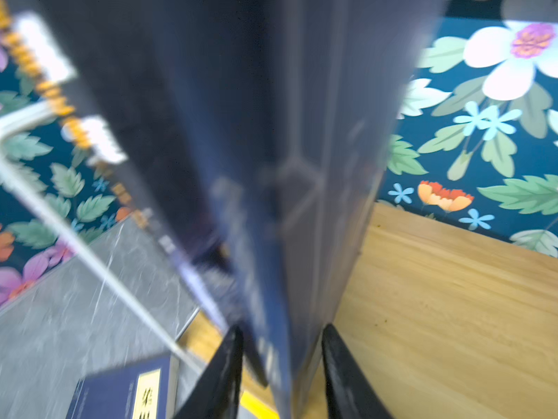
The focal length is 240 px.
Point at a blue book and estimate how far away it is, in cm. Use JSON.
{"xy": [132, 391], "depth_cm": 30.5}
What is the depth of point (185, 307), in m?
0.394
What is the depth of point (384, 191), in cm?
36.1
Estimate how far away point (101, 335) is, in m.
0.367
